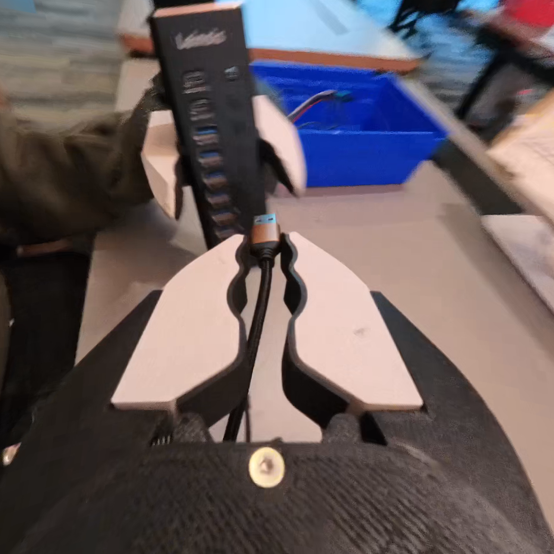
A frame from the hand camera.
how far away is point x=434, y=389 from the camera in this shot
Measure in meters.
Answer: 0.070 m or so.
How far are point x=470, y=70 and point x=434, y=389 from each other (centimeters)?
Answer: Around 444.1 cm, point to point.
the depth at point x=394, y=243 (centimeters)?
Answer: Maybe 43.8 cm.
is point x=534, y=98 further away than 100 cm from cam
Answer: Yes.
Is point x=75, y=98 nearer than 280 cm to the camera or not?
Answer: Yes.
